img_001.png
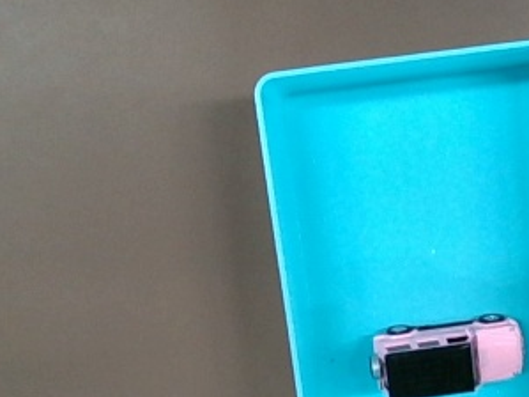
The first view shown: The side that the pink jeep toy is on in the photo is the right.
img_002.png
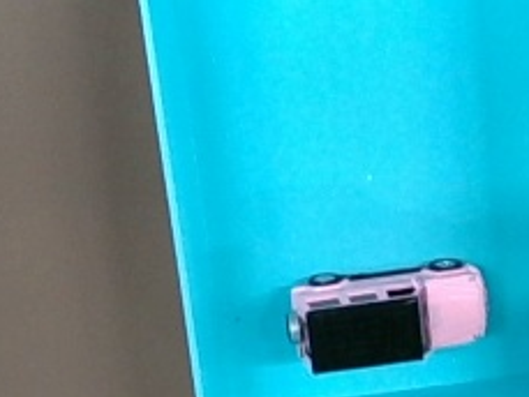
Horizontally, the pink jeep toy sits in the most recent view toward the right.
